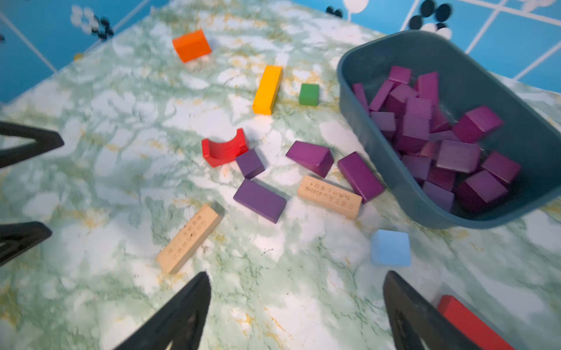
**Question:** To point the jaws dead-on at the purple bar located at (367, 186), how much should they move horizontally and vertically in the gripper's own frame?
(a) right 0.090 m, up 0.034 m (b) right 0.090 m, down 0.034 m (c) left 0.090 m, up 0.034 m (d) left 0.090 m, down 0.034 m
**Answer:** b

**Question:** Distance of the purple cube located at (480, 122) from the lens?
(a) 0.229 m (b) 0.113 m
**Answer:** a

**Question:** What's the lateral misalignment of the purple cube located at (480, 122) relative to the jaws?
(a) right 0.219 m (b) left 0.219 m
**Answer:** a

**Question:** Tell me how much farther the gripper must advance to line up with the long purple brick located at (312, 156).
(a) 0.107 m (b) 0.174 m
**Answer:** b

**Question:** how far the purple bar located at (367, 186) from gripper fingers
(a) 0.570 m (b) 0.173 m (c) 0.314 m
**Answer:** b

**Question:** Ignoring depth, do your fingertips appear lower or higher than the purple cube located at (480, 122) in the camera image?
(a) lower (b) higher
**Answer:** a

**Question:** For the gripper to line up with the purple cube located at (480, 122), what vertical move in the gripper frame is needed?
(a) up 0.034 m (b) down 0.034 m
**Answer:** a

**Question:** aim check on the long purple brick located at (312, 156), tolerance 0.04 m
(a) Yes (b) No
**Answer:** a

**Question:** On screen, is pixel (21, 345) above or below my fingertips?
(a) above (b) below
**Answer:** b

